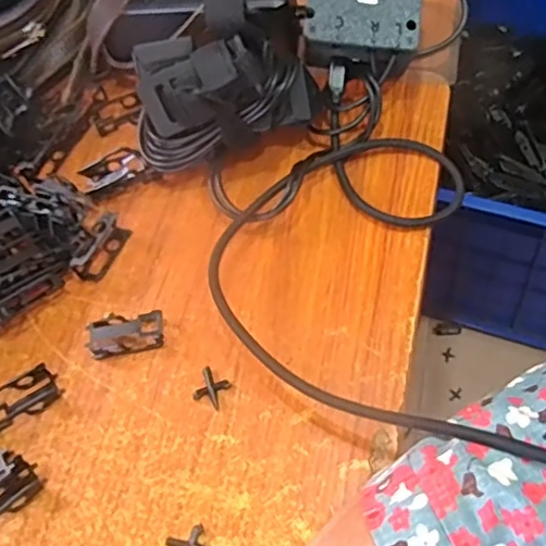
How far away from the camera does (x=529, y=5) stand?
91.9cm

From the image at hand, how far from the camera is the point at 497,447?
249mm

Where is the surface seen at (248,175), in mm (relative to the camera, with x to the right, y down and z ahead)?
(-14, -62, 414)

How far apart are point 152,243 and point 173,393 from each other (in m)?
0.099

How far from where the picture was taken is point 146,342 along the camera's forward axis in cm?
36.1

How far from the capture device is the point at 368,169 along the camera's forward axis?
0.401 m

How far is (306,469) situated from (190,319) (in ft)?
0.350

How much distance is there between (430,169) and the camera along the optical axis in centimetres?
39.2

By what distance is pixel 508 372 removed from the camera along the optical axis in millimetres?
931

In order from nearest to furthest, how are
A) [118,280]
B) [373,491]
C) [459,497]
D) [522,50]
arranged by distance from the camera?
[459,497], [373,491], [118,280], [522,50]

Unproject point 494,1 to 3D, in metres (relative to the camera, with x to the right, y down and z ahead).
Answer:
(0.331, -0.407, 0.934)

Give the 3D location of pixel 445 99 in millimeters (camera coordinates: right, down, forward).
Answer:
(115, -116, 421)

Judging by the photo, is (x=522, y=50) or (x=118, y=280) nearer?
(x=118, y=280)

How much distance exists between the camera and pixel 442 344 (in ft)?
3.157

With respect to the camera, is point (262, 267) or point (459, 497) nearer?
point (459, 497)

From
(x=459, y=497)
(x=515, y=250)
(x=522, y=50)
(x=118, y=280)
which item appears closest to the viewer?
(x=459, y=497)

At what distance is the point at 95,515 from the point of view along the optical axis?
1.058 feet

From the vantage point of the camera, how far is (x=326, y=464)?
1.030ft

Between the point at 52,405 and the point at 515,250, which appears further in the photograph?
the point at 515,250

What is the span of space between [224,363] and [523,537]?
0.174 m

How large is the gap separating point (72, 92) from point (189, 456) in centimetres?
26.3

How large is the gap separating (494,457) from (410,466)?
3.4cm

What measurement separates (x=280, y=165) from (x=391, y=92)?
0.307 feet
